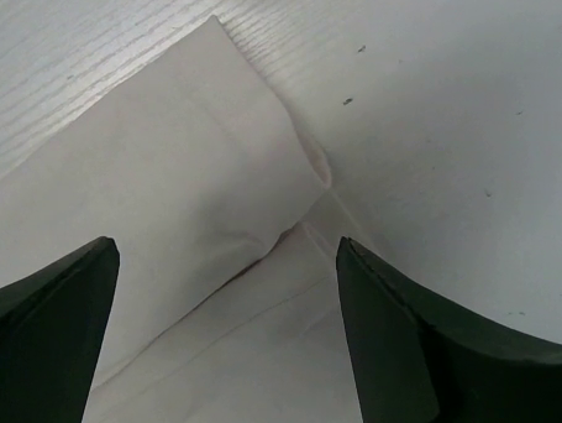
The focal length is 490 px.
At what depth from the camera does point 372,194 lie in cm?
21.5

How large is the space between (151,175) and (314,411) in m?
0.14

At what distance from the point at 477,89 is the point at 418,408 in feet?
0.53

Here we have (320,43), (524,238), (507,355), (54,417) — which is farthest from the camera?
(524,238)

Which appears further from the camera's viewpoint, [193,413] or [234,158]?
[193,413]

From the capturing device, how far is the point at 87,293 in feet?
0.39

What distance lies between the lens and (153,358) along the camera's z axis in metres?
0.23

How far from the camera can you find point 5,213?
8.22 inches

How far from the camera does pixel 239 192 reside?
8.34 inches

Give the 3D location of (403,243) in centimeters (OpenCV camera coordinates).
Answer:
(5.4, 1.4, 22.0)

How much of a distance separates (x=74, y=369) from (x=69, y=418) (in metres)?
0.01

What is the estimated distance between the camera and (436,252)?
0.728ft

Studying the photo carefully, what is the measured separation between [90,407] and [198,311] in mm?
74

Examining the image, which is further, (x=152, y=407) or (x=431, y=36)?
(x=152, y=407)

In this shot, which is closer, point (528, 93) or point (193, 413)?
point (528, 93)

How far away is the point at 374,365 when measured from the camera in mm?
113

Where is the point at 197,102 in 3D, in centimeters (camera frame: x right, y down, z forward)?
(-3.6, -4.6, 20.2)

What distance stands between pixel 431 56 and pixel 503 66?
31mm

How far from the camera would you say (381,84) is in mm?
205

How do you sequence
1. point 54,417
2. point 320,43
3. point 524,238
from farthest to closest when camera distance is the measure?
point 524,238 → point 320,43 → point 54,417

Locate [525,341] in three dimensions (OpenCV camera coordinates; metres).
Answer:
(0.038, 0.021, 0.079)

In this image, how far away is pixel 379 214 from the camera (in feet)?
0.71

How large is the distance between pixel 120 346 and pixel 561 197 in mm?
210
